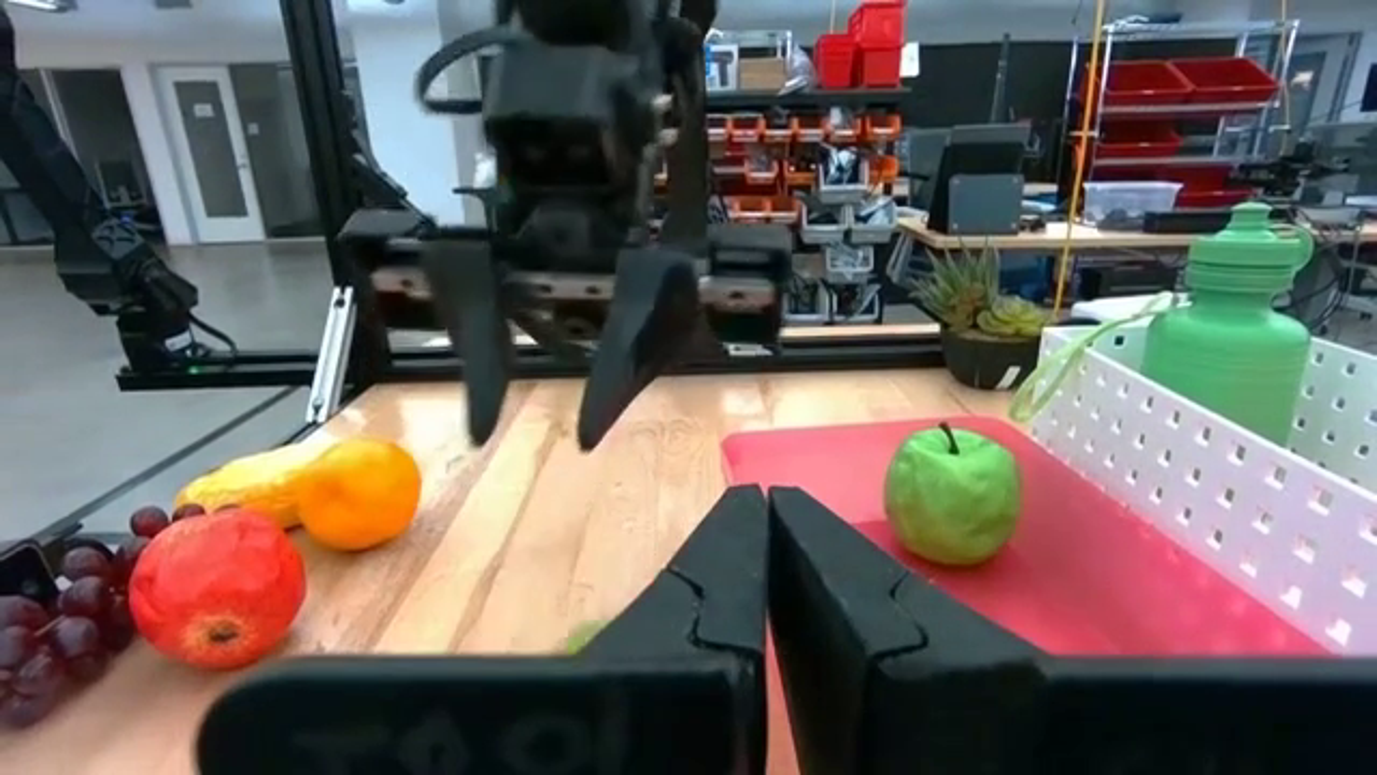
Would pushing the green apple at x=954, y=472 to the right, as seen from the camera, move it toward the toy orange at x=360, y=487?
no
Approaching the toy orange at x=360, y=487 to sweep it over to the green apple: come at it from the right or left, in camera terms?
left
